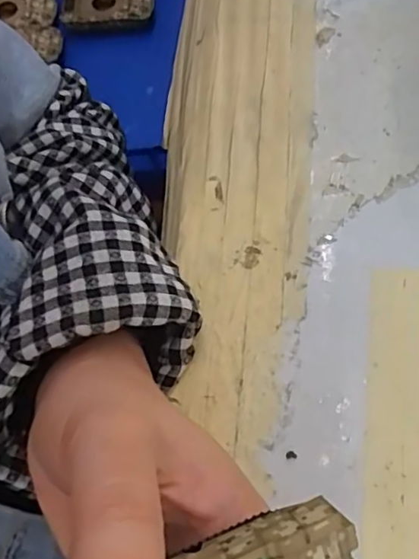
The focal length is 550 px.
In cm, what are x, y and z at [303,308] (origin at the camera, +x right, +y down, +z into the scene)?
(4.2, 1.2, 23.8)

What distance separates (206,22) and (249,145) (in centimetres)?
8.3

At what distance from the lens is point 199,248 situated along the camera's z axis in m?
0.26

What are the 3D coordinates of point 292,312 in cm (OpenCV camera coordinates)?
(3.7, 1.4, 23.8)

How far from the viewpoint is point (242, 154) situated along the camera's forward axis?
0.877 feet

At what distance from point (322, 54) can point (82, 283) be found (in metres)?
0.18

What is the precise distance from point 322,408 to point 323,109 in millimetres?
148

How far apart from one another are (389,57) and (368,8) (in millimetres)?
34

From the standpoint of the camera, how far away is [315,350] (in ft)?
0.75

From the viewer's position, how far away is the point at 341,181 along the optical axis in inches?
10.08

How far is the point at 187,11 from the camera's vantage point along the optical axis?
12.48 inches

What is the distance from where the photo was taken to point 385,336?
22.7cm

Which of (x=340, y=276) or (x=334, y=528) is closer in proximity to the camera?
(x=334, y=528)

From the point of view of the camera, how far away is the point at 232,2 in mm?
301

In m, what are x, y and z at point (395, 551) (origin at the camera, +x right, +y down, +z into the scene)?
(0.069, 0.099, 0.197)

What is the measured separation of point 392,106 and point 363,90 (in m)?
0.02

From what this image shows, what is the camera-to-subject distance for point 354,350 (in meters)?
0.23

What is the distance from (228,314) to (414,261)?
0.282ft

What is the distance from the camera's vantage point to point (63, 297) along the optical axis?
208 millimetres
